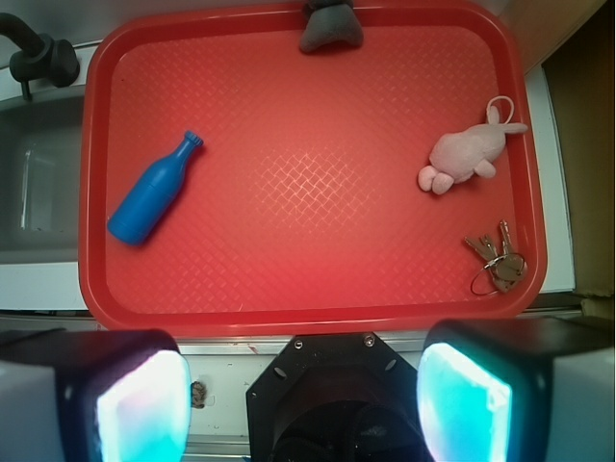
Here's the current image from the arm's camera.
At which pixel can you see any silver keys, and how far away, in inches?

(496, 259), 11 inches

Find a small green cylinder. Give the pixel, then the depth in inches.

I don't see a small green cylinder.

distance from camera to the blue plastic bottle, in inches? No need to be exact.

The blue plastic bottle has a depth from the camera of 11 inches.

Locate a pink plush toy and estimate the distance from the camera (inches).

(467, 152), 10 inches

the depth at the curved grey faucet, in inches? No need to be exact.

The depth of the curved grey faucet is 12 inches.

